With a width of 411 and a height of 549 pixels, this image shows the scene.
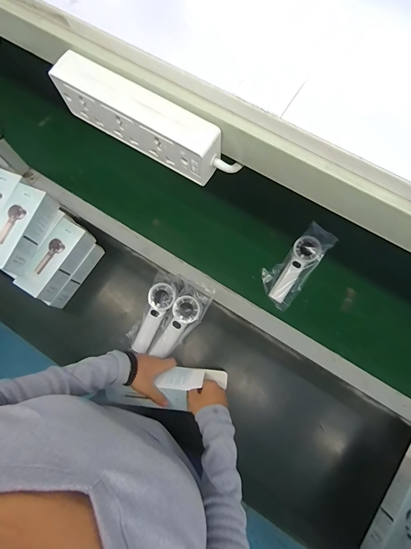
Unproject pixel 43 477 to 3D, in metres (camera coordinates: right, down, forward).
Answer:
(-0.119, 0.149, 0.222)

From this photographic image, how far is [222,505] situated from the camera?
0.409 m

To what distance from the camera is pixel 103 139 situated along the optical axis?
81.6 centimetres

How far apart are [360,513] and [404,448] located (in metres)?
0.155

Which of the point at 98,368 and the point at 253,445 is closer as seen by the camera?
the point at 98,368

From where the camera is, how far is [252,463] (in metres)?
0.656

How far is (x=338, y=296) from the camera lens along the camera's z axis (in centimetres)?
68.4

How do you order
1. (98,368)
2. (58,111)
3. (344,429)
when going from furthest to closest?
(58,111), (344,429), (98,368)

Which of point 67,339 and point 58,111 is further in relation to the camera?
point 58,111

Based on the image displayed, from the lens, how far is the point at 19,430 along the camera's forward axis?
0.251 metres

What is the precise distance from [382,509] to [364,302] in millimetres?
399

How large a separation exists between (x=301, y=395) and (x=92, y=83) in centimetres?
66.6

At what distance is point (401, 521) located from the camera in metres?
0.519

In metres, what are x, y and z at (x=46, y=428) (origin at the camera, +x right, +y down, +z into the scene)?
(-0.140, 0.135, 0.265)

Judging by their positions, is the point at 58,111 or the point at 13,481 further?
the point at 58,111

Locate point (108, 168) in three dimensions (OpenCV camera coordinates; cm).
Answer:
(-26.6, -29.2, 83.4)

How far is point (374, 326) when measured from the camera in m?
0.669

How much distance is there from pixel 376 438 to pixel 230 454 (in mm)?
364

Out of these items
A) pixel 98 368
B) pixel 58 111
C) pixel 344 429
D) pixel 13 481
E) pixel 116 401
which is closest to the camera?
pixel 13 481

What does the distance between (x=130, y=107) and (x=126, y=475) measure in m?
0.314

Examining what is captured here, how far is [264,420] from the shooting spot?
678mm

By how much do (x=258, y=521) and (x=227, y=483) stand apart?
1080mm

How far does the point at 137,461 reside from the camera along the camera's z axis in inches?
10.94
